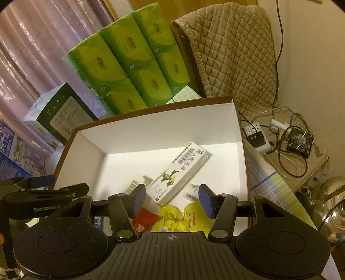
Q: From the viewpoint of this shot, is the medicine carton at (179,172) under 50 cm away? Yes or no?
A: Yes
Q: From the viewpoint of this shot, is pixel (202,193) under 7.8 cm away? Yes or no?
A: No
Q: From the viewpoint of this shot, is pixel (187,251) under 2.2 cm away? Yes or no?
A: No
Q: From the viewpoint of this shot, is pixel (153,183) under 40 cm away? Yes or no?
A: Yes
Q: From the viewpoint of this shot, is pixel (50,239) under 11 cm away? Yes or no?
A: Yes
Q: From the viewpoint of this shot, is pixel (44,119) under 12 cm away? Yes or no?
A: No
